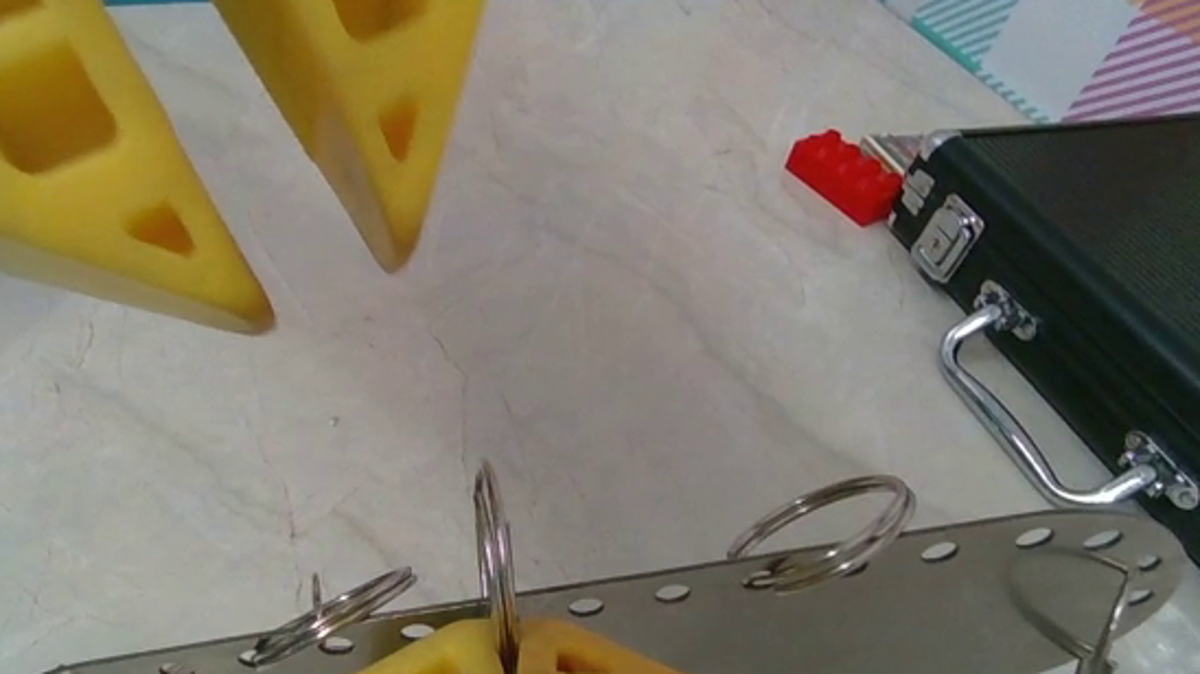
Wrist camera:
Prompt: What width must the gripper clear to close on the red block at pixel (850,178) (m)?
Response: 0.034

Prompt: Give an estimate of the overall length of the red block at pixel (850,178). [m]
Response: 0.064

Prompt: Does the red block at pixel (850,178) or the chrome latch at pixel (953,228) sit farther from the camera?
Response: red block

